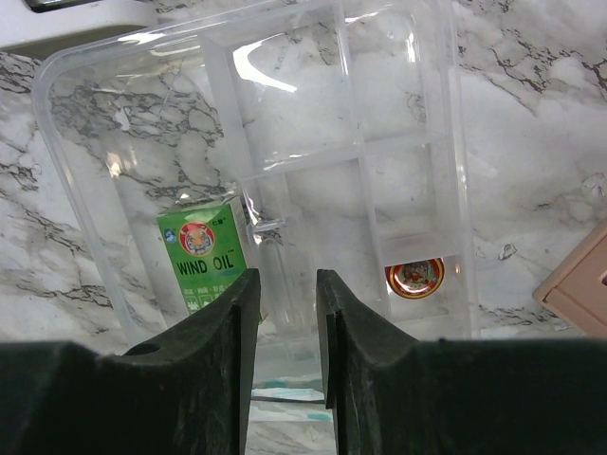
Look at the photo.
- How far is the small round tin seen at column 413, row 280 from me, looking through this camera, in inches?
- 6.6 inches
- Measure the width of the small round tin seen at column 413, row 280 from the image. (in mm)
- 24 millimetres
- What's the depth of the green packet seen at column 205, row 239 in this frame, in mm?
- 153 millimetres
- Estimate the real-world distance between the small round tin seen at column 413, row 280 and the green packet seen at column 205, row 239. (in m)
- 0.093 metres
